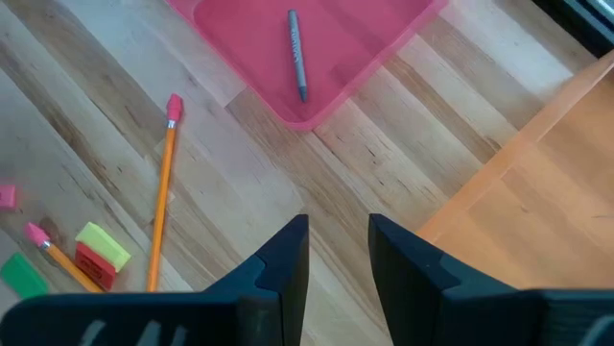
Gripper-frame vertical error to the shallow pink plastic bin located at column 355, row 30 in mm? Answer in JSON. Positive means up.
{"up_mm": 80}
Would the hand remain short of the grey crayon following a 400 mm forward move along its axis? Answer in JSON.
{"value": false}
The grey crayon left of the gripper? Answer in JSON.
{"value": true}
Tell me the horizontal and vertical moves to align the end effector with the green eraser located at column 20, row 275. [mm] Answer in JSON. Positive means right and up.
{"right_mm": -281, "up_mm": -130}
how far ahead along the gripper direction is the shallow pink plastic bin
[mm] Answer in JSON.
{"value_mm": 222}
